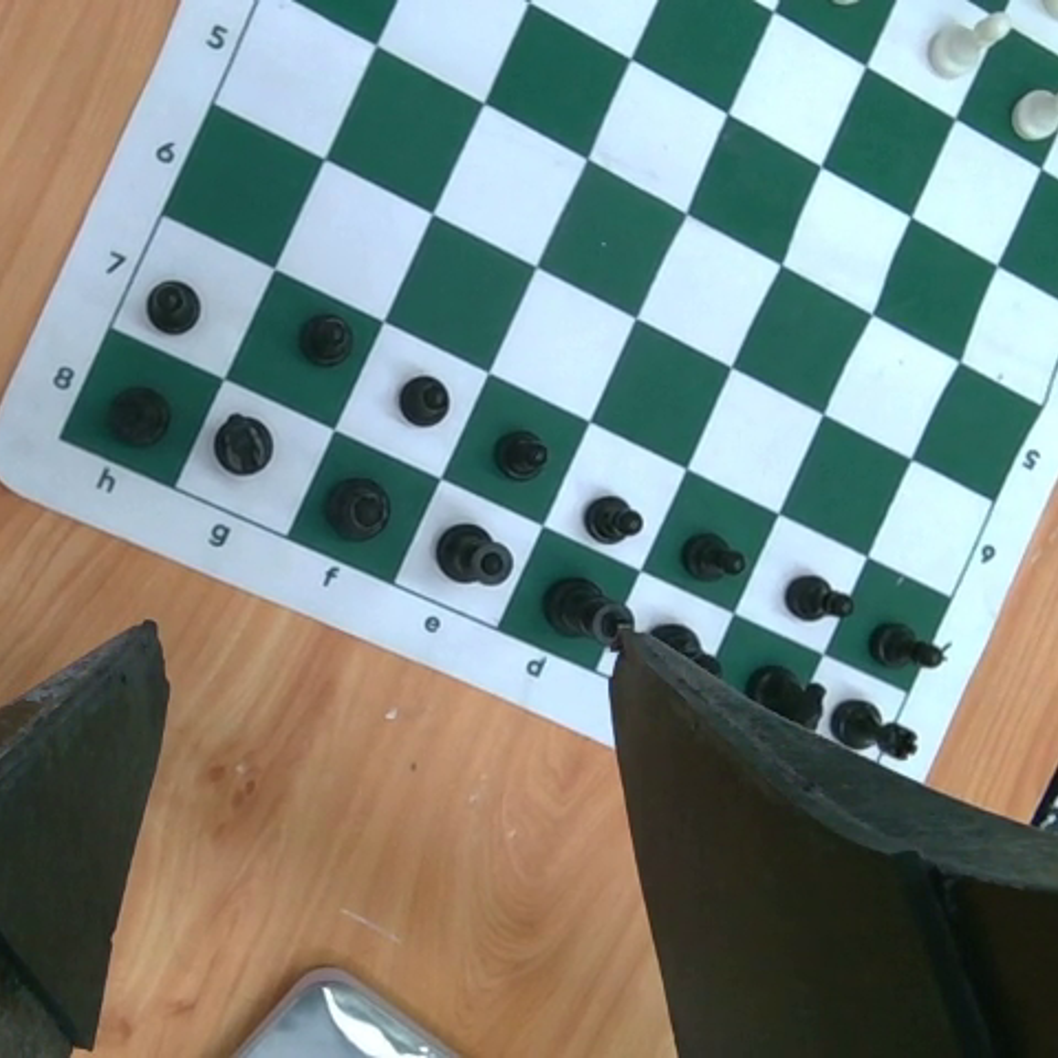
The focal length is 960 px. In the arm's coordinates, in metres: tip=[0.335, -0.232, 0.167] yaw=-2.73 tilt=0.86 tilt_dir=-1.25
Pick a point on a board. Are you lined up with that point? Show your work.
Board: at (726, 254)
Going straight down, the gripper lands at: (336, 576)
Offset right in the image ≈ 0.127 m
Offset up in the image ≈ 0.106 m
Image right, in the arm's axes = (cos(yaw), sin(yaw)) = (cos(-2.73), sin(-2.73)) = (-0.916, -0.400)
Image up, in the arm's axes = (-sin(yaw), cos(yaw)) = (0.400, -0.916)
Move = offset right × image right + offset up × image up = 0.127 × (-0.916, -0.400) + 0.106 × (0.400, -0.916) = (-0.074, -0.148) m
Goal = tip + move = (0.335, -0.232) + (-0.074, -0.148) = (0.261, -0.380) m
Length of the move = √((-0.074)² + (-0.148)²) = 0.165 m
Lined up (within 0.02 m)? 0.165 ≥ 0.02, so no
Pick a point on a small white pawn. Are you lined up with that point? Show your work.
Small white pawn: at (1043, 109)
Going straight down, the gripper lands at: (336, 576)
Offset right in the image ≈ 0.238 m
Offset up in the image ≈ 0.160 m
Image right, in the arm's axes = (cos(yaw), sin(yaw)) = (cos(-2.73), sin(-2.73)) = (-0.916, -0.400)
Image up, in the arm's axes = (-sin(yaw), cos(yaw)) = (0.400, -0.916)
Move = offset right × image right + offset up × image up = 0.238 × (-0.916, -0.400) + 0.160 × (0.400, -0.916) = (-0.154, -0.242) m
Goal = tip + move = (0.335, -0.232) + (-0.154, -0.242) = (0.181, -0.474) m
Length of the move = √((-0.154)² + (-0.242)²) = 0.287 m
Lined up (within 0.02 m)? 0.287 ≥ 0.02, so no
